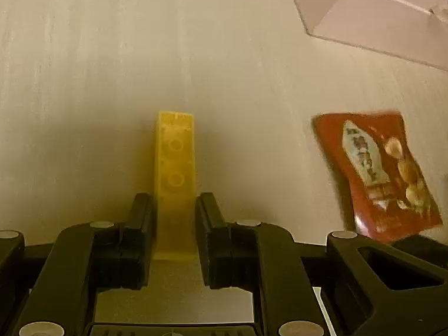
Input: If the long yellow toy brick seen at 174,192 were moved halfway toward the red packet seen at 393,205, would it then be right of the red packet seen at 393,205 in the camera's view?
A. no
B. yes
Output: A. no
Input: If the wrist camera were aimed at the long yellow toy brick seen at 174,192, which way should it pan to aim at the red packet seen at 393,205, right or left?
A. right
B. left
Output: A. right
